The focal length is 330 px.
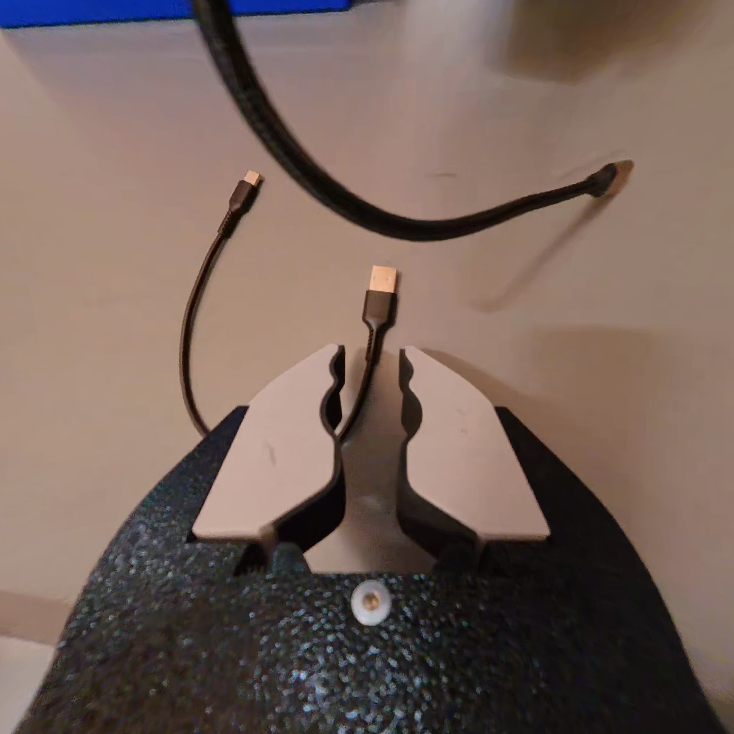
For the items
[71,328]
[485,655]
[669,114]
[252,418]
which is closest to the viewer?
[485,655]

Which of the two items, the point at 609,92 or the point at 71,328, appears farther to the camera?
the point at 71,328

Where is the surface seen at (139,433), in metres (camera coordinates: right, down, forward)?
(-0.122, 0.037, 0.179)

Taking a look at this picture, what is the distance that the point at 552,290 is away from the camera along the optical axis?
147 millimetres

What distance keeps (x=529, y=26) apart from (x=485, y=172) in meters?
0.078

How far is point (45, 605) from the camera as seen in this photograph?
0.174 metres

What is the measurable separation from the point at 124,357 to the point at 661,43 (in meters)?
0.307

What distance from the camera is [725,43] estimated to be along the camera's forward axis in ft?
0.480

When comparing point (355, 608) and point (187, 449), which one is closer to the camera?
point (355, 608)

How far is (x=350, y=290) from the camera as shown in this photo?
0.167m

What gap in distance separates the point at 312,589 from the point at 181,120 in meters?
0.258

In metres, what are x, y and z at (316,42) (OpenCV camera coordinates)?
(-0.028, -0.181, 0.192)

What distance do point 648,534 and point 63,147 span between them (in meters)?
0.380

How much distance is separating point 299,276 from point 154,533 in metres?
0.136

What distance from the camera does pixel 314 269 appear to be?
172mm

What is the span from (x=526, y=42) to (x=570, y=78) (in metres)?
0.030

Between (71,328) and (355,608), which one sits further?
(71,328)

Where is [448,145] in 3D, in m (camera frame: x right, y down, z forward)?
(0.041, -0.110, 0.167)

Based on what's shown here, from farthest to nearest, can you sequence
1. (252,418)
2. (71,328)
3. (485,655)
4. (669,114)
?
(71,328)
(669,114)
(252,418)
(485,655)

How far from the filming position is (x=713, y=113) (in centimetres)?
14.3

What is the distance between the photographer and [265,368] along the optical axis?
0.557ft

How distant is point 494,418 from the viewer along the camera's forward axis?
8.8cm

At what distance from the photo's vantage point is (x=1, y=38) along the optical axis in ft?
0.807
